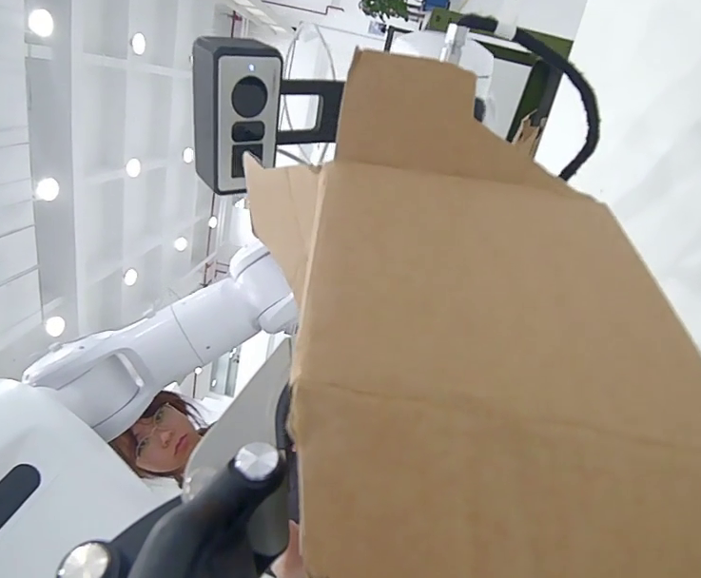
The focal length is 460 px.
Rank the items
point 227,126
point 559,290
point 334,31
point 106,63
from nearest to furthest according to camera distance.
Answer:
point 559,290
point 227,126
point 106,63
point 334,31

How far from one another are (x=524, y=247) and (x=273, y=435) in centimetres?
6.7

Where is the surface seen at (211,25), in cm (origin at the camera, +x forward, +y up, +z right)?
(684.0, 389.0, -206.4)

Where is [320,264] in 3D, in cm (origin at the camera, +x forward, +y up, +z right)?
(9.2, 0.5, -0.6)

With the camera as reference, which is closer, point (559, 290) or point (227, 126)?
point (559, 290)

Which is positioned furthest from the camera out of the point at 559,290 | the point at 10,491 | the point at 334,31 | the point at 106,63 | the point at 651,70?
the point at 334,31

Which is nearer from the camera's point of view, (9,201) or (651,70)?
(651,70)

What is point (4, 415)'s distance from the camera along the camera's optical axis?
340 millimetres

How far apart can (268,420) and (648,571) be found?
0.069m

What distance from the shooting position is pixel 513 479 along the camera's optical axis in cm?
6.1

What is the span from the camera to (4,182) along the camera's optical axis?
410.2 cm

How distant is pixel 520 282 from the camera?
3.58 inches

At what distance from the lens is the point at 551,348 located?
0.251ft

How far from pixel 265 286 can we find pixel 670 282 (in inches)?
15.25

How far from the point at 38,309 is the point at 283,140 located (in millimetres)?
5560

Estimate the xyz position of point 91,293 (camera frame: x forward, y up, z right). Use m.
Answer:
(5.438, -0.045, -3.215)

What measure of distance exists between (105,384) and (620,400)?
1.838ft

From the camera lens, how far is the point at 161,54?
595.6cm

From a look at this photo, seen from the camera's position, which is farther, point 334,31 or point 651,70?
point 334,31

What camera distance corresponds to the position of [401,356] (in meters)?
0.073

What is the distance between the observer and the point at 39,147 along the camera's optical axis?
456.9cm

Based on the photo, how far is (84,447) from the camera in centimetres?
37.3

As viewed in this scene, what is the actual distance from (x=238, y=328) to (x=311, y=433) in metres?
0.490
